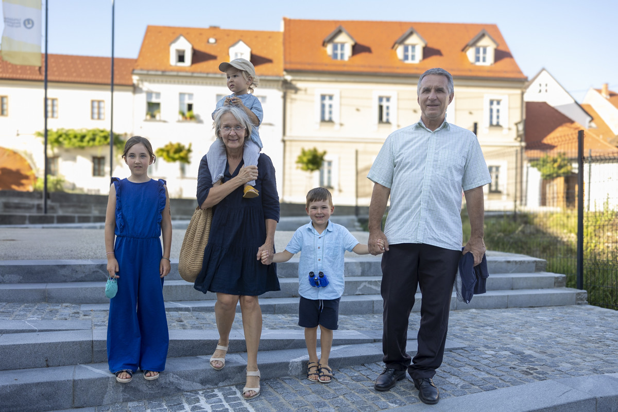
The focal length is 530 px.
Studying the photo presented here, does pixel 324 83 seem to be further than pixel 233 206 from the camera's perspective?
Yes

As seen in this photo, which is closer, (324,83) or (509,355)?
(509,355)

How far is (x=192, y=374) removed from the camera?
3736mm

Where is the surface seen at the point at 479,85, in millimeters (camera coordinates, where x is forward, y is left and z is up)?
(30172, -9748, 6896)

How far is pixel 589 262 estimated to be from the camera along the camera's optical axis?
8062mm

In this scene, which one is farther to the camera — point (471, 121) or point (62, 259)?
point (471, 121)

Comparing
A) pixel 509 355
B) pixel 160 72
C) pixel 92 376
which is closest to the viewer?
pixel 92 376

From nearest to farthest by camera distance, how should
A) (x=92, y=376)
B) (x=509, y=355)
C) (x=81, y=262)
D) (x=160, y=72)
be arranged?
1. (x=92, y=376)
2. (x=509, y=355)
3. (x=81, y=262)
4. (x=160, y=72)

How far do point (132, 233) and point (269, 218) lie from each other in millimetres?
939

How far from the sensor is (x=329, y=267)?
3.93m

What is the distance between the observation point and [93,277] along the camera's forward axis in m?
5.77

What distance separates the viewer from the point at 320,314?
392 centimetres

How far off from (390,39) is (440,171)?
1194 inches

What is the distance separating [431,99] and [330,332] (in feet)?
6.05

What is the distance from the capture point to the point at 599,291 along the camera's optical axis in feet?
24.8

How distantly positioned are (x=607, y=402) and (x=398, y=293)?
1.59m

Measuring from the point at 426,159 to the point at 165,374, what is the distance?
234 centimetres

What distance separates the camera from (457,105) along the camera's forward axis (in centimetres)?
3006

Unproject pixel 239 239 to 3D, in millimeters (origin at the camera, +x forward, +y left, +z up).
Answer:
(3650, 482, -229)

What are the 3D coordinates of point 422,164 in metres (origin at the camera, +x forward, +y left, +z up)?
(3.69, -0.79, 0.29)

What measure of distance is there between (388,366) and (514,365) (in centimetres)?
118

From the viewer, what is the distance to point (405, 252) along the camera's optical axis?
3691 mm

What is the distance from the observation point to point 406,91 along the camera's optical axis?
3006 centimetres
